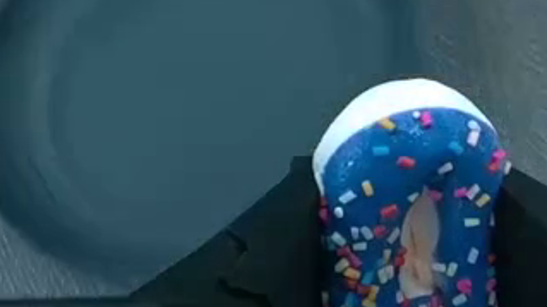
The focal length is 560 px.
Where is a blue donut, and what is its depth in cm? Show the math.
Location: (410, 222)
Opposite edges: (324, 232), (489, 232)
Apparent size = 489 - 324 = 165 px
Real size ≈ 2.7 cm
Distance from the camera = focal length × real size / apparent size = 560 × 2.7 / 165 = 9.2 cm
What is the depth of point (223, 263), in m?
0.07
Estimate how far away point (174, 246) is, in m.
0.22
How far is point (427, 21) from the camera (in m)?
0.24
